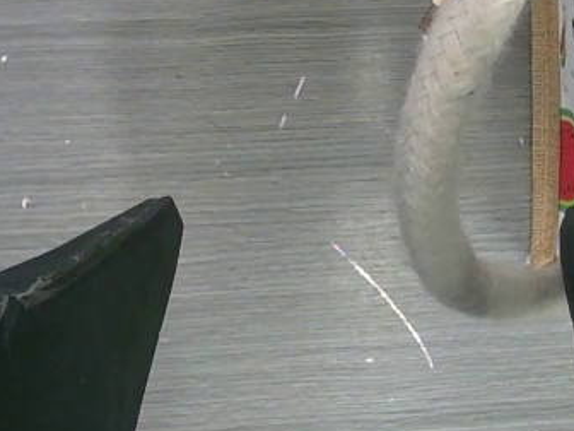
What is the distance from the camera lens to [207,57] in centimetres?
30.4

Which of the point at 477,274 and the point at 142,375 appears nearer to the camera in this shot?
the point at 477,274

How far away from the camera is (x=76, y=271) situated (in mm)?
108

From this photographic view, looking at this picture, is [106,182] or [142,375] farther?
[106,182]

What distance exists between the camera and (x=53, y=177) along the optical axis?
0.319 meters

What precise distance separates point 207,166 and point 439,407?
0.162 metres

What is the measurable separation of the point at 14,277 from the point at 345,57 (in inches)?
8.70

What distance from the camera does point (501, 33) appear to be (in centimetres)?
8.9

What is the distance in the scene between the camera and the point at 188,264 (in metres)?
0.324

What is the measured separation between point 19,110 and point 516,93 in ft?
0.743

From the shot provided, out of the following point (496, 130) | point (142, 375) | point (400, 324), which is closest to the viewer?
point (142, 375)

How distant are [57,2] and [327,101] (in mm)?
127

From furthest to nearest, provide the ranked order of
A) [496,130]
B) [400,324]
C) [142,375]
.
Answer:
[400,324] > [496,130] > [142,375]

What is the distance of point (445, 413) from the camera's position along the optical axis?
333 mm

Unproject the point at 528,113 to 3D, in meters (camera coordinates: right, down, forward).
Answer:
(0.113, -0.047, 0.300)

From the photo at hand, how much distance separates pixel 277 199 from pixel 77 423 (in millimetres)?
211

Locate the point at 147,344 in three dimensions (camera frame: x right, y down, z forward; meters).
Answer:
(-0.027, 0.025, 0.140)

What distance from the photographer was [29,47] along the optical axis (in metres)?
0.307

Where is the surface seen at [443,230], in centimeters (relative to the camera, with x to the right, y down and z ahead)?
(2.5, 0.2, 10.6)

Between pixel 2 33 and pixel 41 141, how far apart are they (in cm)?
5.0

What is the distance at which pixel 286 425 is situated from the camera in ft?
1.108

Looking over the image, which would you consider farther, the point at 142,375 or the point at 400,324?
the point at 400,324

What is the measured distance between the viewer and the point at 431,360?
327mm
